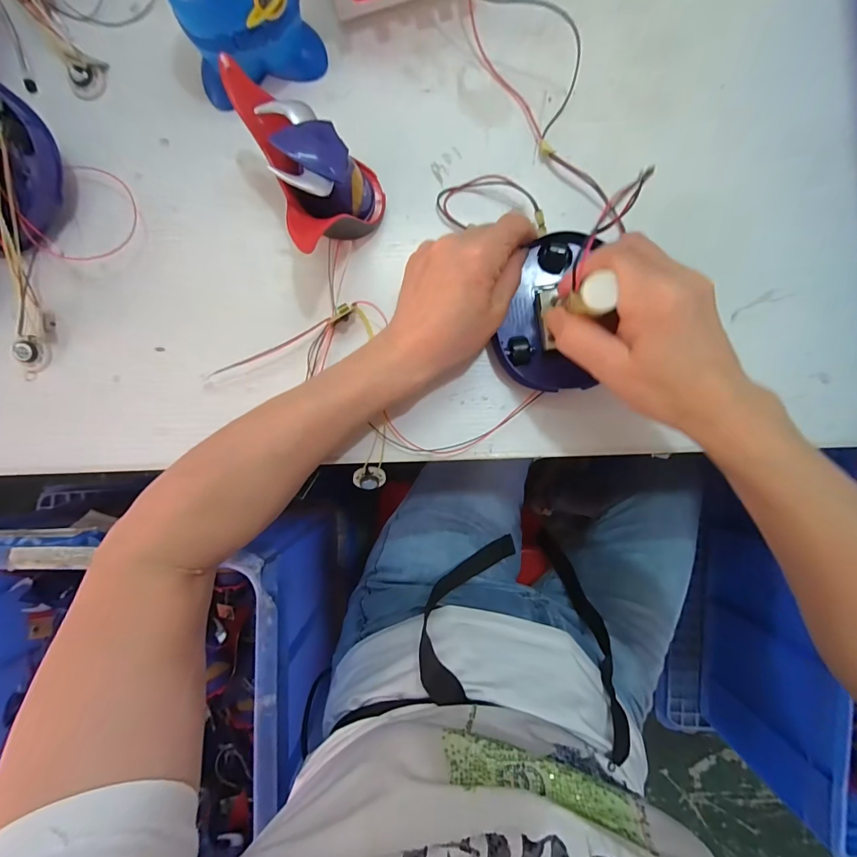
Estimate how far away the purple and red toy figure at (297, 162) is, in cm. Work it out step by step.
Edge pixels: (222, 53), (310, 253)
Actual span ≈ 14.9 cm
Span in pixels = √((310 - 222)² + (253 - 53)²) = 219 px
Focal length ≈ 410 px
Depth = focal length × actual span / span in pixels = 410 × 14.9 / 219 = 27.9 cm
